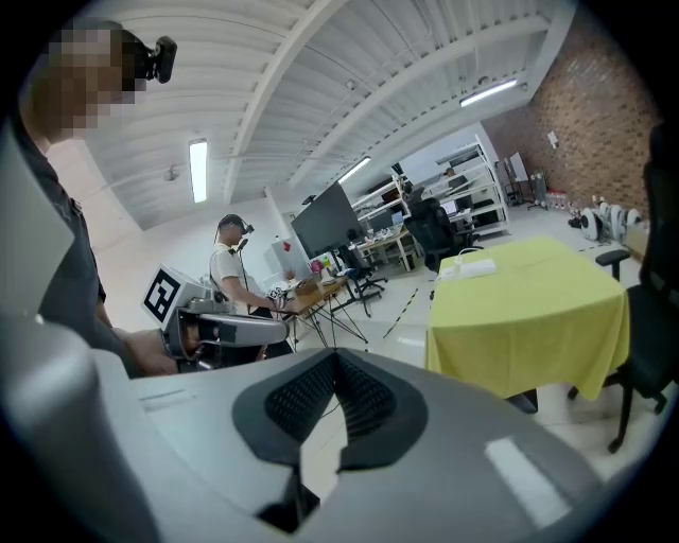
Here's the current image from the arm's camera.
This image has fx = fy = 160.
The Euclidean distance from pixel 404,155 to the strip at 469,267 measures 4.2 m.
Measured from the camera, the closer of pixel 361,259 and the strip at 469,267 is the strip at 469,267.
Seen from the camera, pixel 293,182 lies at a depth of 3.3 m.
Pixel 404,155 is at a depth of 3.3 m.
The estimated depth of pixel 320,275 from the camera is 3.2 m.
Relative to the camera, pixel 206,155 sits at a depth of 1.1 m.
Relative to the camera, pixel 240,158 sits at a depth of 1.7 m.
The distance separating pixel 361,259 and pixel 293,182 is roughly 2.4 m.
